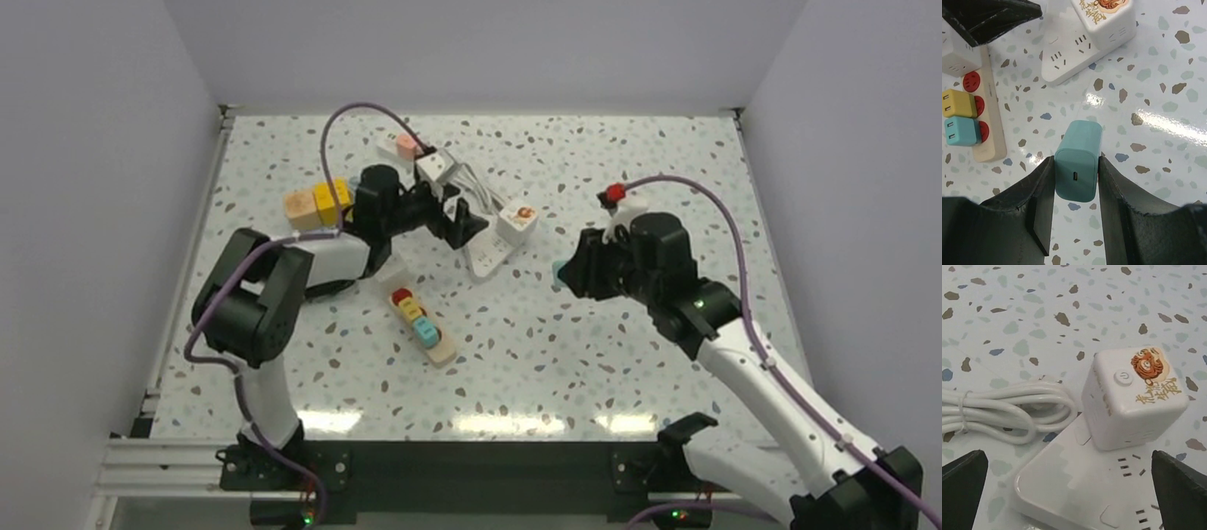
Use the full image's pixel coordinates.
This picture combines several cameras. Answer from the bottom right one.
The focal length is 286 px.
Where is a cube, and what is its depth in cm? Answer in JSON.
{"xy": [1135, 396], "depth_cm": 18.2}
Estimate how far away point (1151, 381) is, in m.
0.191
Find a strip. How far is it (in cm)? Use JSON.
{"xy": [1087, 495], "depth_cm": 20.4}
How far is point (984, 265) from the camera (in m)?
0.381
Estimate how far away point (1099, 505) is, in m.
0.203
